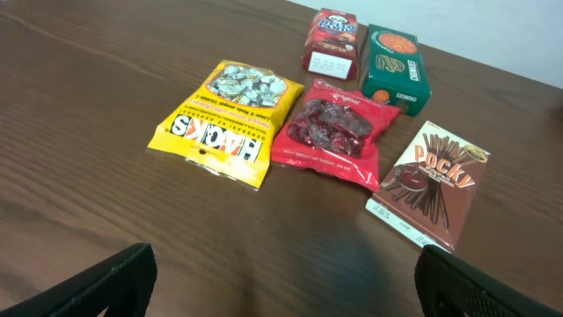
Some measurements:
**Question:** If this image were rotated 180 degrees, which side of the yellow packet at (x=222, y=127) would the gripper be on, left or right?
**Answer:** Left

**Question:** If you subtract the horizontal image position of the yellow packet at (x=222, y=127) from that of the red snack packet at (x=325, y=141), measured from the left edge, is the result positive?
**Answer:** Yes

